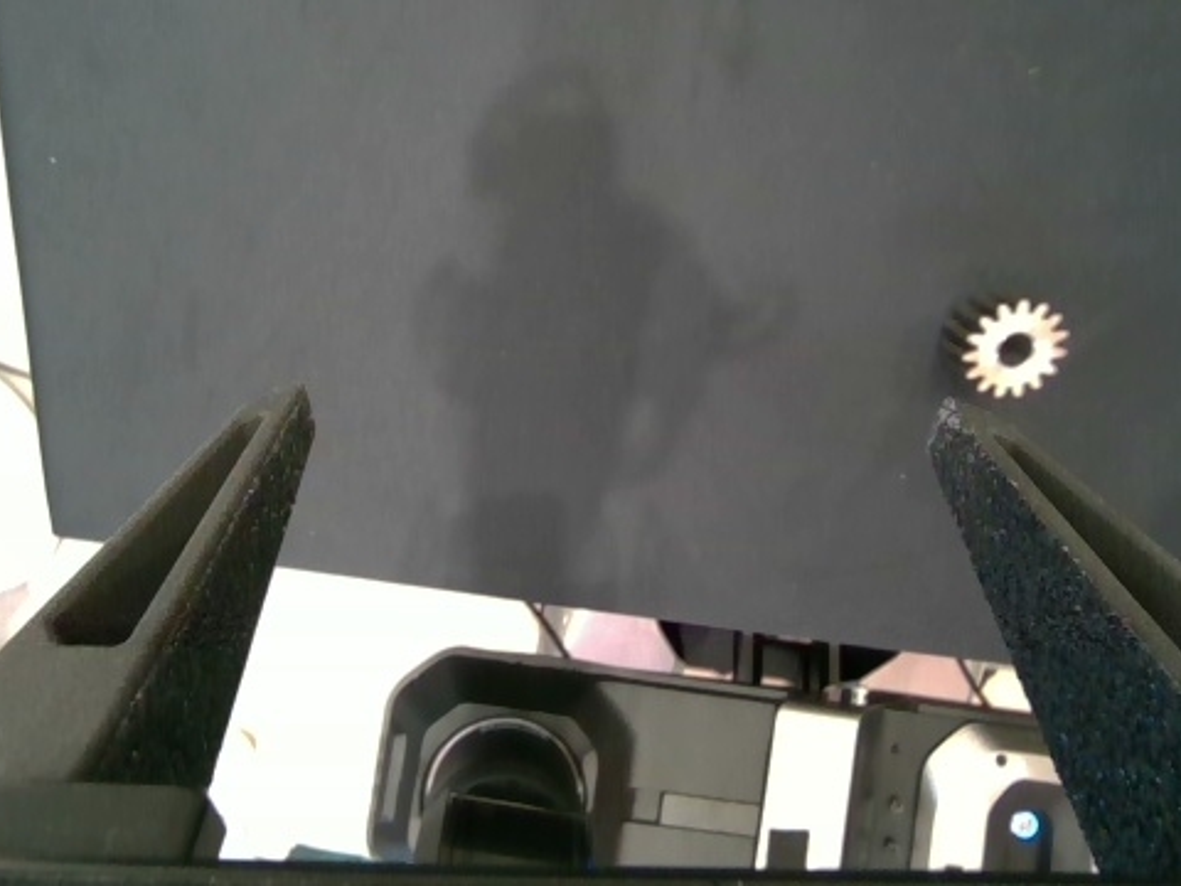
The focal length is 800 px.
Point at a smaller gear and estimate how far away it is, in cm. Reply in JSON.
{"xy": [1007, 335], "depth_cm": 33.8}
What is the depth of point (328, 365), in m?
0.367
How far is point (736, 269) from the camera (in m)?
0.348
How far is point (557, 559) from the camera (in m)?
0.405
